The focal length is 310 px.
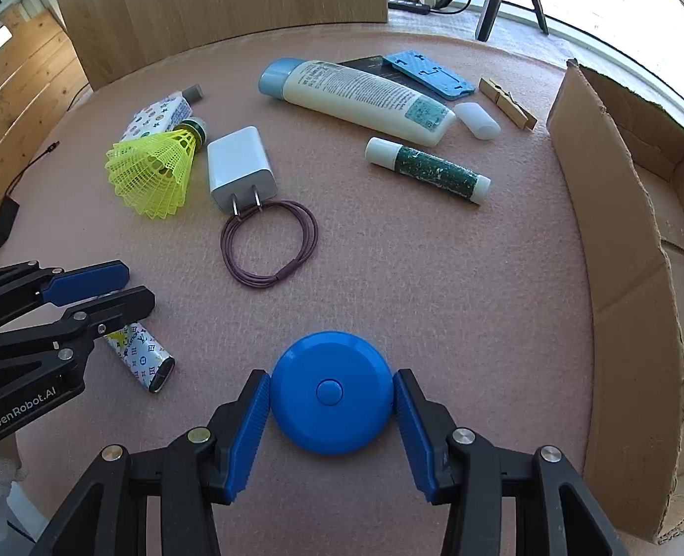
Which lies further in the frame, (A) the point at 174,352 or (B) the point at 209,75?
(B) the point at 209,75

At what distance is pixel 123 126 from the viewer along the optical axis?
0.249m

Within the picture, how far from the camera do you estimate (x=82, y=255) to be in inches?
6.99

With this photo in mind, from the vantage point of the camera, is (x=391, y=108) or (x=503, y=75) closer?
(x=391, y=108)

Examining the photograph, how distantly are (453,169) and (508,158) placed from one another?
5.6cm

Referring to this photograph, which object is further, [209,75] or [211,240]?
[209,75]

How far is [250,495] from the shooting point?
10.7cm

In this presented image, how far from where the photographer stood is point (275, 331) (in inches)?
5.39

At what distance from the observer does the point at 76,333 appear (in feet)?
0.295

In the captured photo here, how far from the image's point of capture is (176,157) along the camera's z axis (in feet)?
0.507

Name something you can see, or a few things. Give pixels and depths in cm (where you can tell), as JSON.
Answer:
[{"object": "open cardboard box", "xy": [626, 252]}, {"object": "round blue case", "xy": [329, 391], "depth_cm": 10.8}]

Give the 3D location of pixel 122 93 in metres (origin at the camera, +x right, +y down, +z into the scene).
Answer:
(-0.318, -0.283, 0.304)

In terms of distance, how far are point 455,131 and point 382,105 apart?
5.4cm

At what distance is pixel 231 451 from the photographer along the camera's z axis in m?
0.066

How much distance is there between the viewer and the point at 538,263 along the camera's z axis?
13.6cm

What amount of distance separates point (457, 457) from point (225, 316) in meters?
0.120

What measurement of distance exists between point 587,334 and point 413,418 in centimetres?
11.0

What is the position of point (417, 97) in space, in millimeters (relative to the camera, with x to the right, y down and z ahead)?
(47, -112, 162)
